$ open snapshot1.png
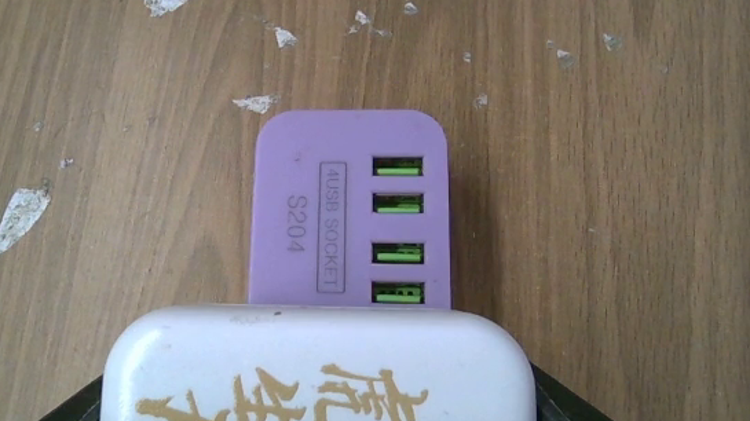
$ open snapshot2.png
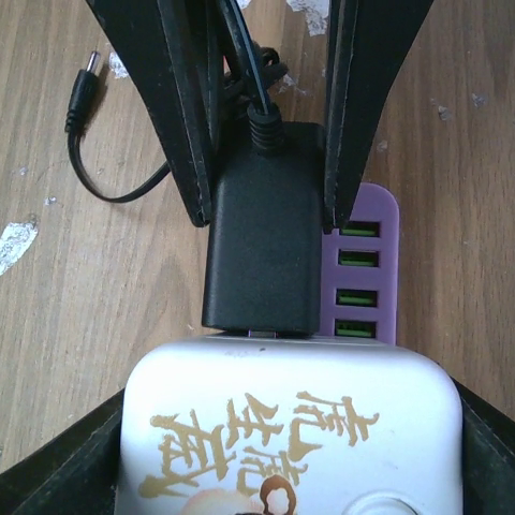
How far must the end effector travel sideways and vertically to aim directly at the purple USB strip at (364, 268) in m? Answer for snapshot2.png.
right 0.024 m and up 0.011 m

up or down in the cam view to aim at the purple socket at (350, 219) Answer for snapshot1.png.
up

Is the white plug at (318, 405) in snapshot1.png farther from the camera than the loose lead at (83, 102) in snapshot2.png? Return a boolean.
false

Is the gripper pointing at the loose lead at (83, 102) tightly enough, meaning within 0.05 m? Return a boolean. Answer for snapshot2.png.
false

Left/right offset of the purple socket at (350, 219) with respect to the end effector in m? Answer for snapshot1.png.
right 0.009 m

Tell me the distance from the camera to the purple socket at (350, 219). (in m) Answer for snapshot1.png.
0.133 m

